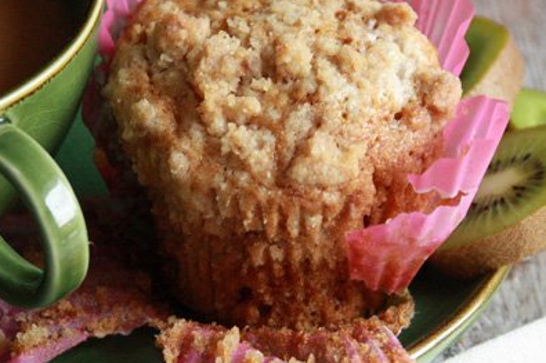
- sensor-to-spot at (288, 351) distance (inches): 15
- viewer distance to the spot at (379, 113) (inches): 15
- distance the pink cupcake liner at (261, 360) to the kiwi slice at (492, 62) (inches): 4
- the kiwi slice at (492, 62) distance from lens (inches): 17
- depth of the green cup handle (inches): 14
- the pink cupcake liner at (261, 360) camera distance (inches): 15
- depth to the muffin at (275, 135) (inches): 15
